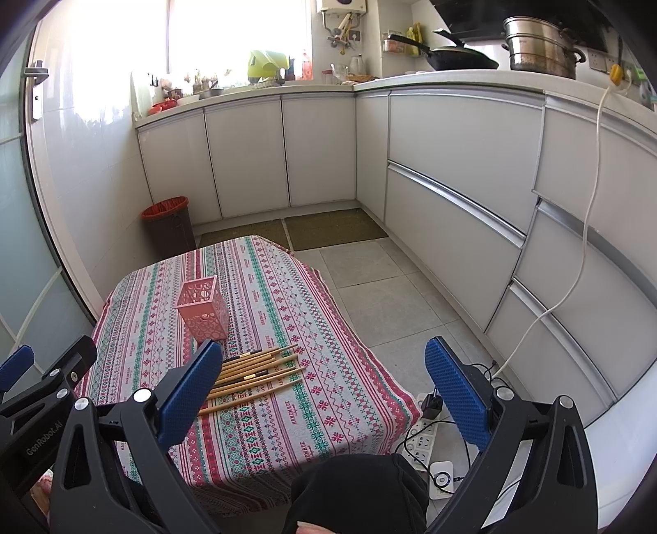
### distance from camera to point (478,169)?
21.0 in

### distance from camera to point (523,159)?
14.9 in

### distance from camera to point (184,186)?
46.2 in

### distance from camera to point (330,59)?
53.1 in

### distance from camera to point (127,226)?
34.3 in

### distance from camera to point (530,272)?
17.1 in

